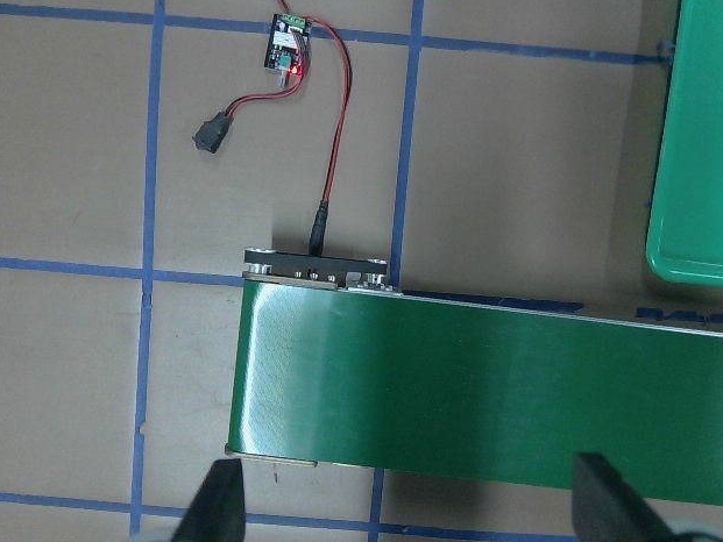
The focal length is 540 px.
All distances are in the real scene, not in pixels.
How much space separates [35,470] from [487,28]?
2.030 ft

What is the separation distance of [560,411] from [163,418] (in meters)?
0.375

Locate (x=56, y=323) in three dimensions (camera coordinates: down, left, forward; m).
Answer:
(0.052, 0.299, 0.528)

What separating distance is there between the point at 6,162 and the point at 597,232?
0.571 metres

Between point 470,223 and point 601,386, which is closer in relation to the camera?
point 601,386

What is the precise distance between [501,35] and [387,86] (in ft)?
0.381

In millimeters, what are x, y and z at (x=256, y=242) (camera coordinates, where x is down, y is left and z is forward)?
(-28, 101, 521)

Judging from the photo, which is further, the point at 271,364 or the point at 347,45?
the point at 347,45

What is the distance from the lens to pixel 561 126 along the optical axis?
513mm

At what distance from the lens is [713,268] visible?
51.2 centimetres

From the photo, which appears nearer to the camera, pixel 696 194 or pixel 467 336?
pixel 467 336

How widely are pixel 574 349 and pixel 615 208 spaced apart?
15.6 centimetres

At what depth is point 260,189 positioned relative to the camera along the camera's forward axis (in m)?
0.517

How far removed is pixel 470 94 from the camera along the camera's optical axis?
510mm

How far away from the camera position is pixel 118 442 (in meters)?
0.538

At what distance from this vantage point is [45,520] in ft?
1.788

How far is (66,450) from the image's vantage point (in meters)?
0.539

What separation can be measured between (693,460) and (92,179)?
60.1 centimetres

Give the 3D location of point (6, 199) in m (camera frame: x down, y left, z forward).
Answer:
(-0.069, 0.342, 0.518)

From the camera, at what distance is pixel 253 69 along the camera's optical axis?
1.668ft

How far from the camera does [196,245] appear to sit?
522mm
